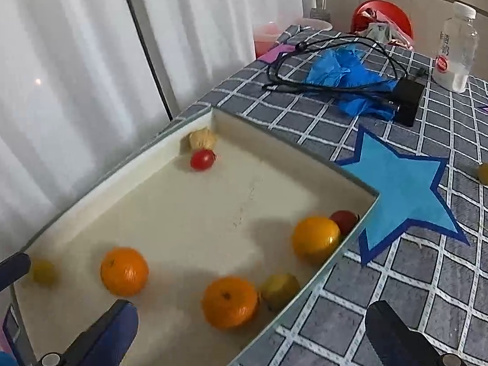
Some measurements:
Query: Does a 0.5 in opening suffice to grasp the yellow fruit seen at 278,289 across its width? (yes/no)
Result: No.
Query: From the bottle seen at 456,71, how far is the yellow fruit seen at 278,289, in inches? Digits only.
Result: 18.0
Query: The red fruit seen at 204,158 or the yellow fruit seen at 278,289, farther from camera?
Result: red fruit
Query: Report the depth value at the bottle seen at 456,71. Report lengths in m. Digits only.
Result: 0.308
